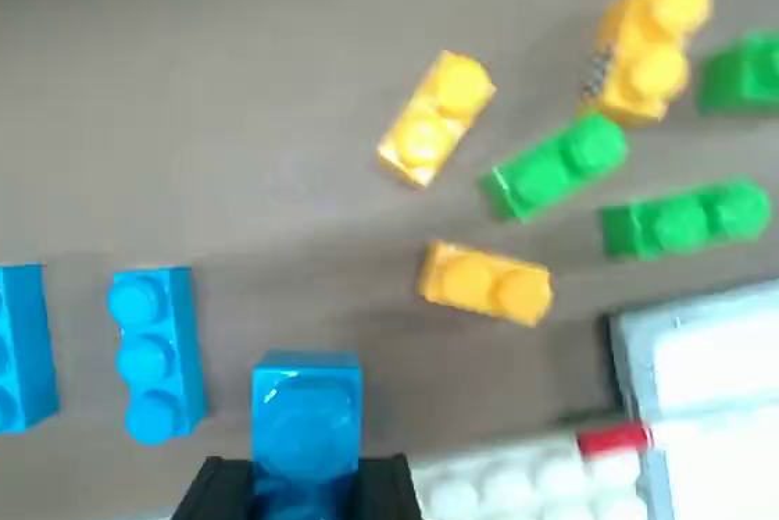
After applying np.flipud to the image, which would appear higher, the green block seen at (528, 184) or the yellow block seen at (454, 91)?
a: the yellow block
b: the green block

b

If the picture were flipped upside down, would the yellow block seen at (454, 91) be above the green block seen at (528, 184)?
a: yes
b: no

b

